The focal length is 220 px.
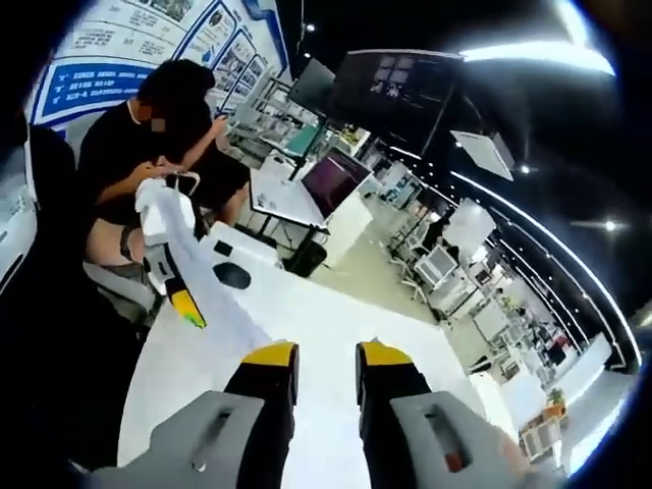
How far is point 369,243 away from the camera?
4.106 m

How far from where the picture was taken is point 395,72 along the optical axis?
491 millimetres

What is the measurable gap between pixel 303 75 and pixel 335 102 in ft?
2.060

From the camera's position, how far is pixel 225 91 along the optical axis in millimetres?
2131

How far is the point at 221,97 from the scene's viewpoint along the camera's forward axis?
2.161 meters

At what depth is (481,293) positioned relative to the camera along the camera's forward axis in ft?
10.328

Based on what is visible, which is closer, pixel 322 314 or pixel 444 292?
pixel 322 314

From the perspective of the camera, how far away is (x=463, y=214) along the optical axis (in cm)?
500.4

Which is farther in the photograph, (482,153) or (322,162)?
(482,153)

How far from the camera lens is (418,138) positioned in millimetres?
482

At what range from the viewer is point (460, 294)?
9.916 feet

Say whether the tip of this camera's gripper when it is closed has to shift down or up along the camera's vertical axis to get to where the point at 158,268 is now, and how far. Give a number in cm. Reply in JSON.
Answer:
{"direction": "up", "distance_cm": 3.0}

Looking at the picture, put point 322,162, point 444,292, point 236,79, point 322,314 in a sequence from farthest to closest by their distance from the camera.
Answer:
1. point 444,292
2. point 236,79
3. point 322,162
4. point 322,314

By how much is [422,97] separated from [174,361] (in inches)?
32.49

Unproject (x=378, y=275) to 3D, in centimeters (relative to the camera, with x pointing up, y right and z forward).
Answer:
(-43.5, 79.6, 321.0)

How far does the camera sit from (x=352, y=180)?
673mm

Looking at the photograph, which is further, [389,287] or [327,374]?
[389,287]

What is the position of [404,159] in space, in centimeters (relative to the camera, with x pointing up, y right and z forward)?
(223.6, 199.5, 488.8)

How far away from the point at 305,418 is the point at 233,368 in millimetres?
168

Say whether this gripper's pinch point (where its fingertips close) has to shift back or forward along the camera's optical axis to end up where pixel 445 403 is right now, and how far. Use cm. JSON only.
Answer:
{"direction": "back", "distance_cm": 7.7}

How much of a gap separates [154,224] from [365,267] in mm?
3073

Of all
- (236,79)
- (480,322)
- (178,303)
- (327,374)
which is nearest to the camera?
(178,303)

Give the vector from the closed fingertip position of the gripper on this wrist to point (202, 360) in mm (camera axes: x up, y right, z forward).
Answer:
(-148, -234, 172)

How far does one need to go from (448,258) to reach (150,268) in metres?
2.978

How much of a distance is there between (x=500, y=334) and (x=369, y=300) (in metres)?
4.028

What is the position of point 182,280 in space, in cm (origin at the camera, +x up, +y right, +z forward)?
(-3.8, -16.4, 20.4)

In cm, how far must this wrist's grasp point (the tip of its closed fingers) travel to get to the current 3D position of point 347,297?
62.4
